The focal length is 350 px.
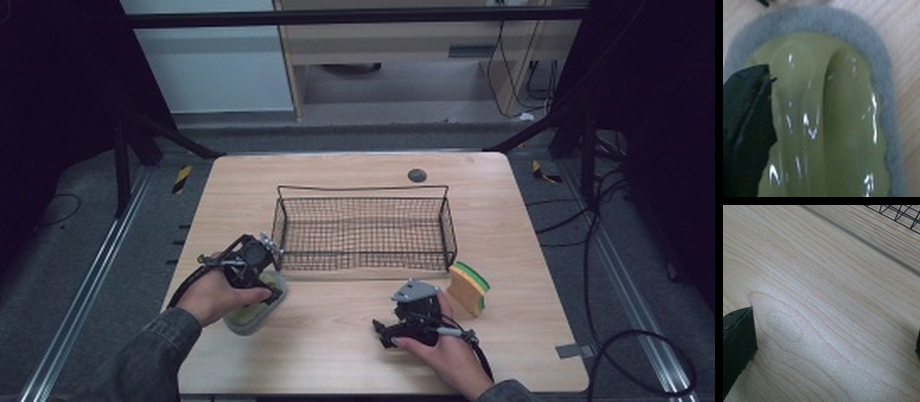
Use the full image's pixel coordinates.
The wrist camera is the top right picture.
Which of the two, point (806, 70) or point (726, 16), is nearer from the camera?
point (806, 70)

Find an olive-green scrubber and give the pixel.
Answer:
[830, 149]

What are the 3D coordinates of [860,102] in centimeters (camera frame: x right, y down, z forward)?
(1.7, 0.2, 15.0)

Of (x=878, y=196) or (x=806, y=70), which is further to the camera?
(x=878, y=196)

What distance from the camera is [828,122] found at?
5.93 inches

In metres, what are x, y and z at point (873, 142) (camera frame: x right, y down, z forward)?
(0.023, 0.019, 0.155)

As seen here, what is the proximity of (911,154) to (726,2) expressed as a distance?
120 millimetres

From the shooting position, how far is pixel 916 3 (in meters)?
0.167

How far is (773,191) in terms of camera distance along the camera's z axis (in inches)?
5.68

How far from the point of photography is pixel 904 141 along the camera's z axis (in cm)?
17.3

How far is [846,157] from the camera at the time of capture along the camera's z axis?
0.153m

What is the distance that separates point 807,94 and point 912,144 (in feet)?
0.224

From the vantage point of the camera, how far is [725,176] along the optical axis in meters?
0.073

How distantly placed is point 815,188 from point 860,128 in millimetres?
31

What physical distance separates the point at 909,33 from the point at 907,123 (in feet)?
0.145

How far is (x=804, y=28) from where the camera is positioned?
17.3 cm

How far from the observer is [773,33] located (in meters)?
0.175
